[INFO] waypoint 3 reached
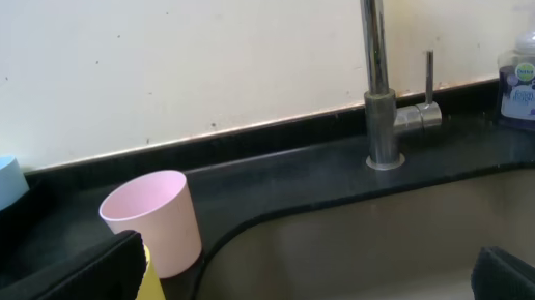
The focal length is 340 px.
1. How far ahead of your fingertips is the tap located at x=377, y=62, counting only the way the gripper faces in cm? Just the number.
30.1
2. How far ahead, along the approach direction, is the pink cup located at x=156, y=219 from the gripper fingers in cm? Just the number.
15.1
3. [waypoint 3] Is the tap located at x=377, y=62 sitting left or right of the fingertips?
right
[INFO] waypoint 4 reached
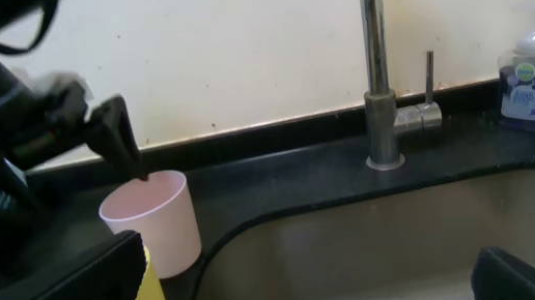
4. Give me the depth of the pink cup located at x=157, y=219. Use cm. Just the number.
29.2
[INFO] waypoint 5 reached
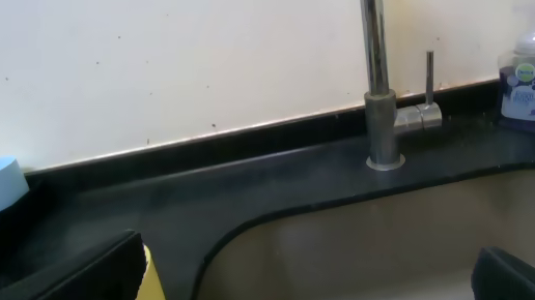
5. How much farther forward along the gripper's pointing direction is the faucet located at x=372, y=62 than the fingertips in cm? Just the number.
30.2
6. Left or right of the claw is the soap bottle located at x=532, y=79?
right
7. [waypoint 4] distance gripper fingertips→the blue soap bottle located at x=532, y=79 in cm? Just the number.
43.8
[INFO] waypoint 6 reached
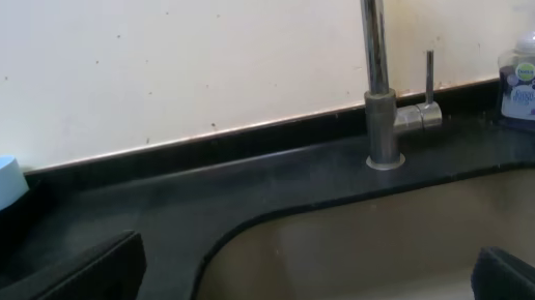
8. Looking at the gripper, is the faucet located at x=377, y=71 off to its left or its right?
right
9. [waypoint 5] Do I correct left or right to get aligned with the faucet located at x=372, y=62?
right
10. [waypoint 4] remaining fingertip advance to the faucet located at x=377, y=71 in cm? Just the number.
30.1
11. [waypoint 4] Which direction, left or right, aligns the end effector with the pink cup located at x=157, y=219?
left
